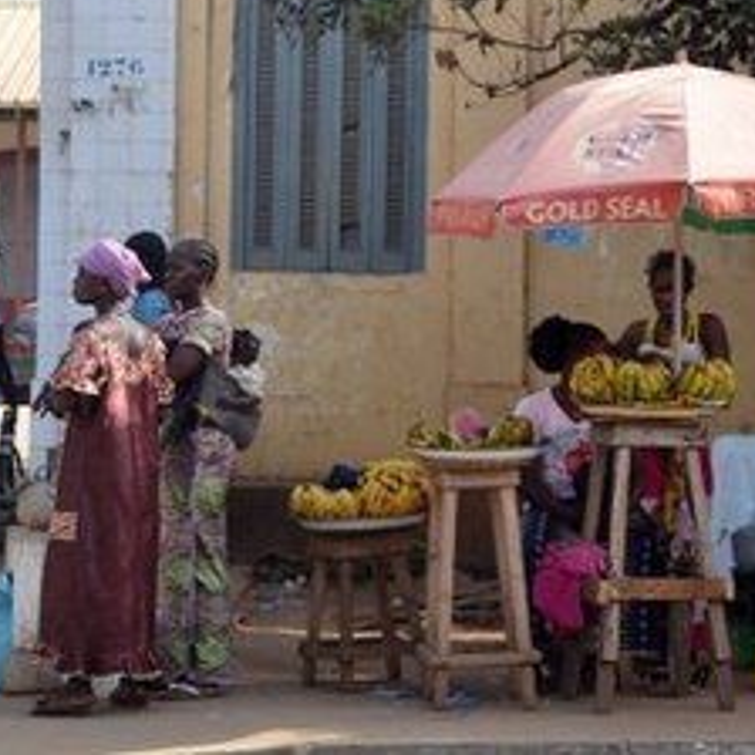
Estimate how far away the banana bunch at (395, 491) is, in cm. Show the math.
Edge pixels: (355, 488), (426, 488)
Actual span ≈ 26.9 cm
Span in pixels = 426 - 355 = 71 px
Focal length ≈ 3240 px
Distance = focal length * actual span / span in pixels = 3240 * 26.9 / 71 = 1227.5 cm
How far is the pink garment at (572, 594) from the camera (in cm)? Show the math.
Edge pixels: (580, 537), (553, 639)
Actual span ≈ 38.1 cm
Span in pixels = sqrt((580 - 553)^2 + (639 - 537)^2) = 106 px
Distance = focal length * actual span / span in pixels = 3240 * 38.1 / 106 = 1164.6 cm
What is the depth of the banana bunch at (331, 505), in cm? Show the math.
Edge pixels: (288, 504), (363, 504)
Actual span ≈ 28.0 cm
Span in pixels = 363 - 288 = 75 px
Distance = focal length * actual span / span in pixels = 3240 * 28.0 / 75 = 1209.6 cm
